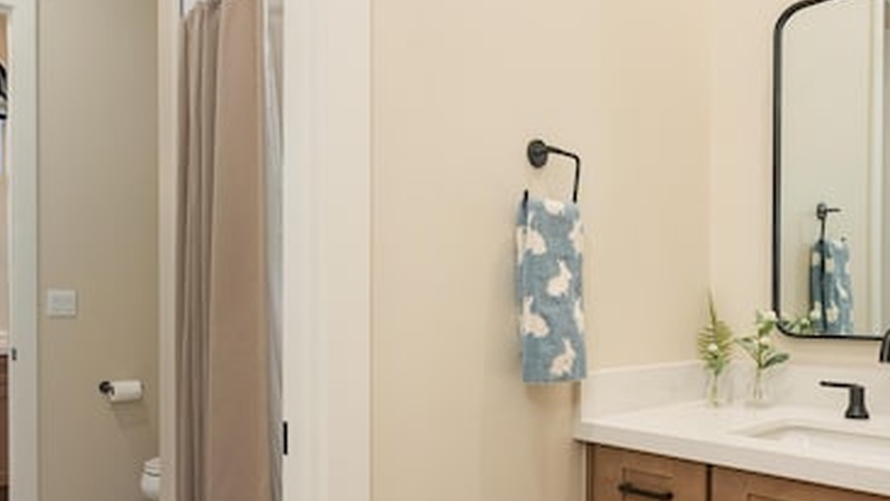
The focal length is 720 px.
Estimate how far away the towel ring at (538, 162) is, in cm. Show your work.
Edges: (527, 143), (580, 186)
True span ≈ 13.9 cm
Apparent span = √((580 − 527)² + (186 − 143)²) = 68 px
Depth = focal length × true span ÷ apparent span = 720 × 13.9 ÷ 68 = 147.2 cm
